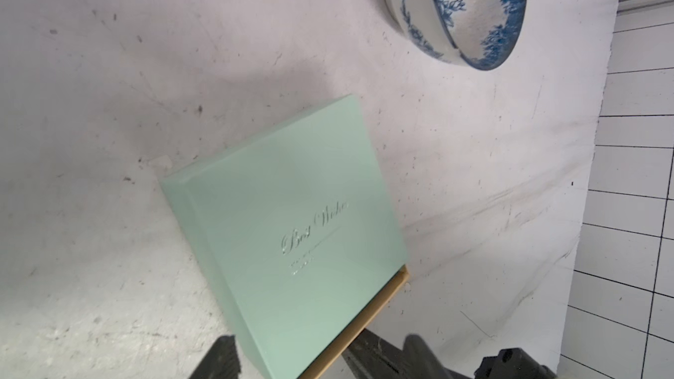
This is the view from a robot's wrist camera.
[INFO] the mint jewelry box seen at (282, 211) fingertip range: 0.05 metres
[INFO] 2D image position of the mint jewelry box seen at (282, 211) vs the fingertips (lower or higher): higher
